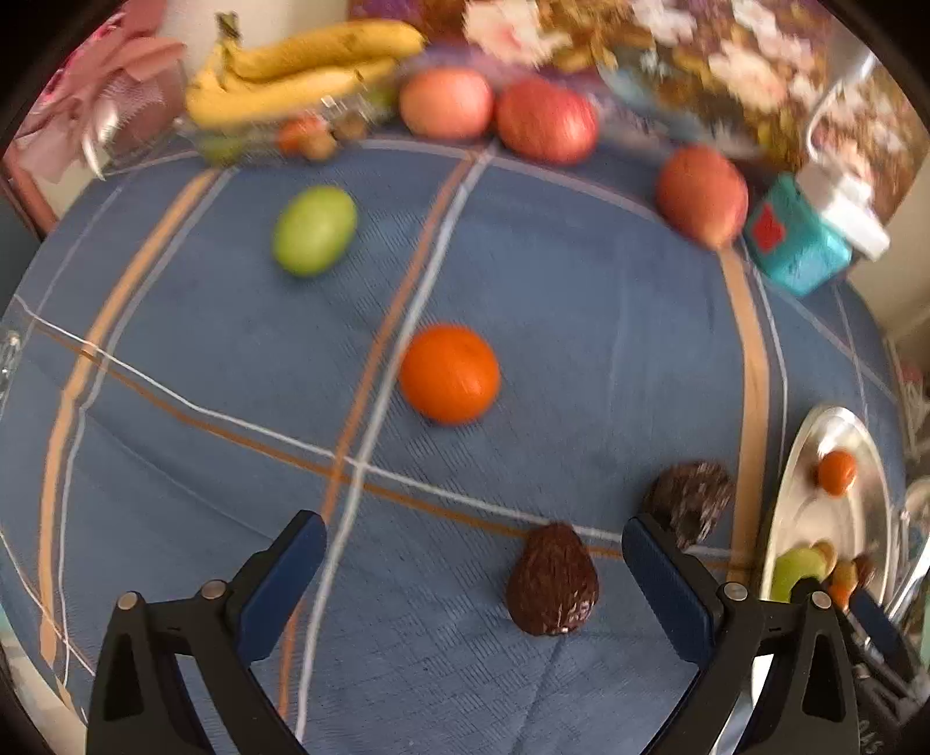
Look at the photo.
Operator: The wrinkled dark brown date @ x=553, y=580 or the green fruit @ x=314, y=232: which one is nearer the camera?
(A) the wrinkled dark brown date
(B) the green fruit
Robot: (A) the wrinkled dark brown date
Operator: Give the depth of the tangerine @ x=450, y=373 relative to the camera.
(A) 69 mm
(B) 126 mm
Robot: (B) 126 mm
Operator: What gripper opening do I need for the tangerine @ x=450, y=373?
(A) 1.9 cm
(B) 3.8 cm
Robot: (B) 3.8 cm
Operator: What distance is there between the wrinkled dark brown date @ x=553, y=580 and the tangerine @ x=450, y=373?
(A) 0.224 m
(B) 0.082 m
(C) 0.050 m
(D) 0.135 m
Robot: (B) 0.082 m
